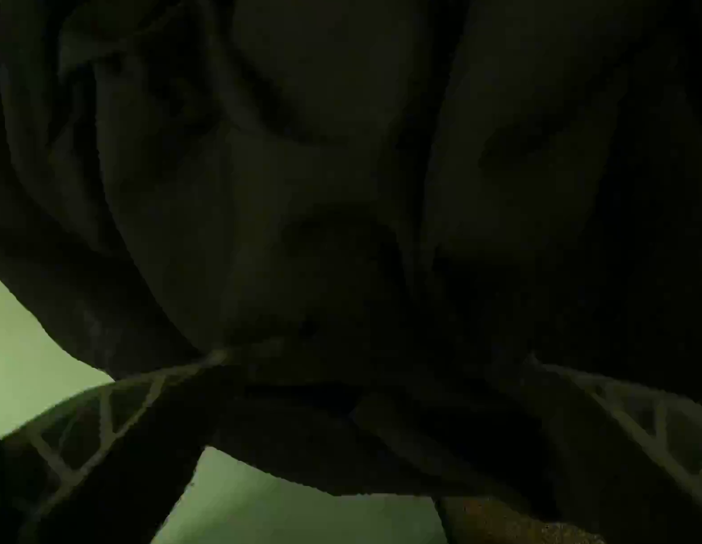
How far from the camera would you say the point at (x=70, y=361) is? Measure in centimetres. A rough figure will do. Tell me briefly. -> It's 85 cm away.
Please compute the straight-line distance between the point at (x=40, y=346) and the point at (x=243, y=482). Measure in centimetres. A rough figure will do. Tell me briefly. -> About 49 cm apart.
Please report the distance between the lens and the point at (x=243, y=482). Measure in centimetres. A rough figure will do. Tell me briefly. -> I'd say 89 cm.
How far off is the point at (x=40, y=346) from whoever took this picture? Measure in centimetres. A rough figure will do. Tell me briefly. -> The camera is 84 cm from the point at (x=40, y=346).
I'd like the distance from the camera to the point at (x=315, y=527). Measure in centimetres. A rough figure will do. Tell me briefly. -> Estimated at 91 cm.
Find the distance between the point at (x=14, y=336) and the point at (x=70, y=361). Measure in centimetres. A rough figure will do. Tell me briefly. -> Somewhere around 13 cm.
